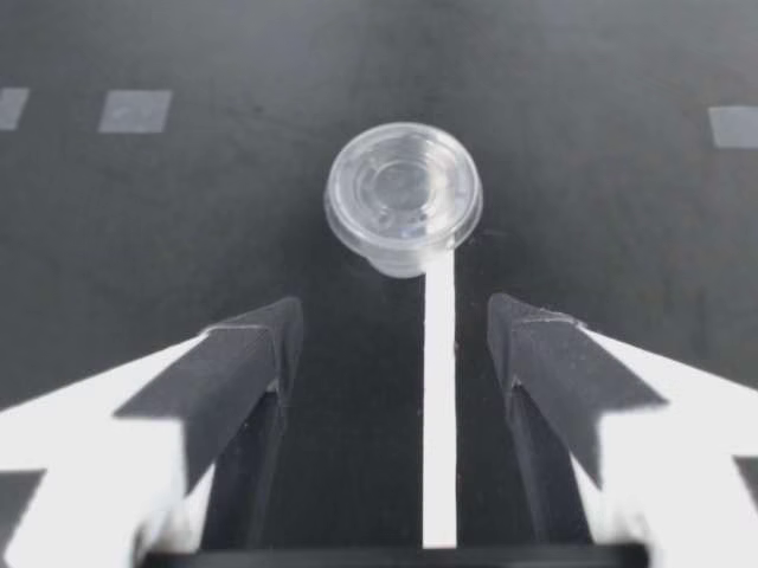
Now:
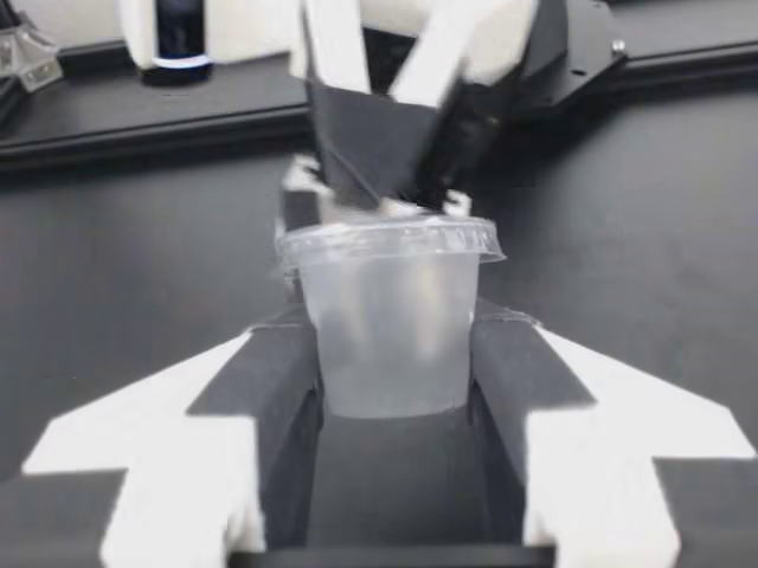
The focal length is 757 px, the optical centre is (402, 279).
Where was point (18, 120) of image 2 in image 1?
out of view
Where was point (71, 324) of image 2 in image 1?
out of view
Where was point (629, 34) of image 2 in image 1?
out of view
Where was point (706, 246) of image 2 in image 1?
out of view
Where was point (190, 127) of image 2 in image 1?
out of view
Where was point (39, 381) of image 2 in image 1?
out of view
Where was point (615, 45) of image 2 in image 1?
out of view
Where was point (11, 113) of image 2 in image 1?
out of view
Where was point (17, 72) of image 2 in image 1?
out of view
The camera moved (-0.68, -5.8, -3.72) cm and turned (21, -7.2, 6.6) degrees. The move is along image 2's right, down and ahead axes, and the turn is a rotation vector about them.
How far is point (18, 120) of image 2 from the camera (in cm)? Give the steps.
In image 1: out of view, so can't triangulate
Depth by eye: about 63.6 cm
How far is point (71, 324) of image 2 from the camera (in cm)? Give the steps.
In image 1: out of view, so can't triangulate
Depth by eye: about 43.0 cm
